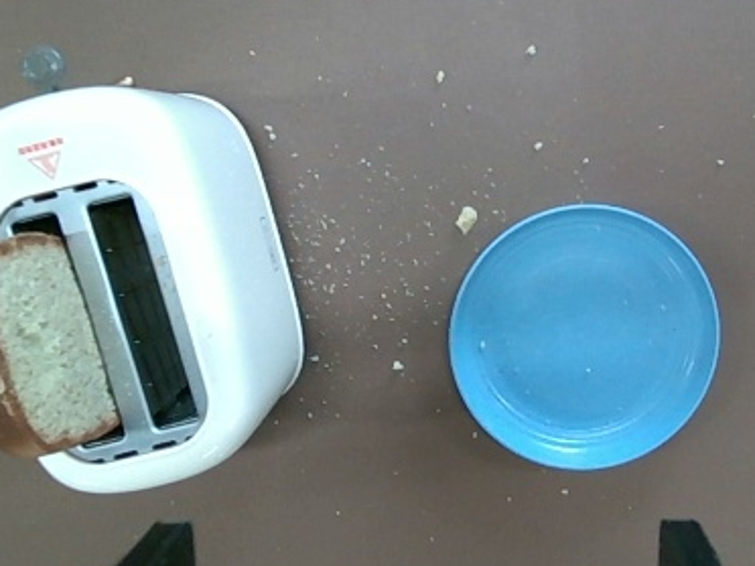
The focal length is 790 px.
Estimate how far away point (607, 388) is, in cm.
59.4
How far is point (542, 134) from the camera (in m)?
0.577
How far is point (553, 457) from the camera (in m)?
0.584
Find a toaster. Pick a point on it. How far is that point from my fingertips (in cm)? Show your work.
Where the fingertips would meet: pixel (429, 537), depth ≈ 16.4 cm
Toaster: pixel (145, 179), depth ≈ 41.0 cm
Forward = object depth - fingertip depth = 41.0 - 16.4 = 24.6 cm
Right of the fingertips ≈ -16.5 cm
Down from the fingertips ≈ -9.4 cm
Total distance = √(forward² + right² + down²) = √(24.6² + (-16.5)² + (-9.4)²) = 31.1 cm
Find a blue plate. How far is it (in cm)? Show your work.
Position in the image: (583, 321)
Edge pixels: (451, 336), (719, 336)
Size in pixels = 719 - 451 = 268 px
Real size ≈ 19.7 cm
Distance from the camera = focal length · real size / size in pixels = 790 · 19.7 / 268 = 58.1 cm
